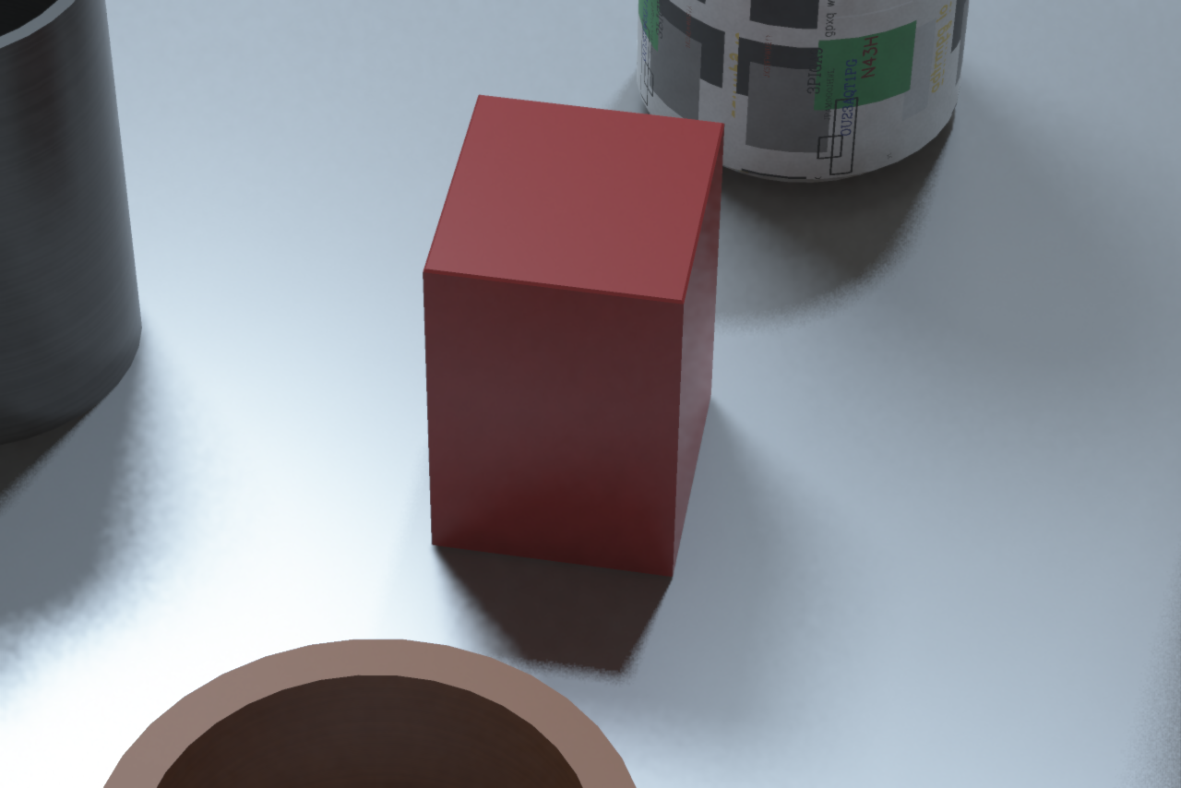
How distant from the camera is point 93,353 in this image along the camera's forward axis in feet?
2.228

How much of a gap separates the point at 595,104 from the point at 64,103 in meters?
0.163

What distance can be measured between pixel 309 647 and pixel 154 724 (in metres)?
0.031

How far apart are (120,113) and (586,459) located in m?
0.179

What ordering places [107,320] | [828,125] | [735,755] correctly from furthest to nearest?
1. [828,125]
2. [107,320]
3. [735,755]

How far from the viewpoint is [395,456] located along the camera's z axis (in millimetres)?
678

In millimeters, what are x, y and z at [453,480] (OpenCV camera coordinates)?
(-27, 17, 645)

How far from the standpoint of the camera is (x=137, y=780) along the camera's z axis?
554 millimetres

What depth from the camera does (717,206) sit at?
64.8cm

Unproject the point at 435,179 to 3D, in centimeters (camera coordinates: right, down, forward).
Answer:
(-3.5, -4.8, 74.2)

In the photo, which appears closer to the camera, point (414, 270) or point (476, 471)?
point (476, 471)

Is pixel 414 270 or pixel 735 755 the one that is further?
pixel 414 270

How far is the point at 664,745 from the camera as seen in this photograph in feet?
2.044

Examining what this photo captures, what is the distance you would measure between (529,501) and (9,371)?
11.0 cm

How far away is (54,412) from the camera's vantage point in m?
0.680

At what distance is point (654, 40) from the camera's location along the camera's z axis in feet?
2.407

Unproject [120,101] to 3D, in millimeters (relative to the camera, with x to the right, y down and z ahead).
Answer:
(-108, -67, 760)

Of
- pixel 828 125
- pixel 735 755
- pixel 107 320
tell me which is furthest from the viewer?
pixel 828 125

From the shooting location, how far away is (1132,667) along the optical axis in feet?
2.094

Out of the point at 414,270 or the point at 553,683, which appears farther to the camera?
the point at 414,270

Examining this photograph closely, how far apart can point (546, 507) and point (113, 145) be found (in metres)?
0.113

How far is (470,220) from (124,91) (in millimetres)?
171

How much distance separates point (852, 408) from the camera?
27.15 inches
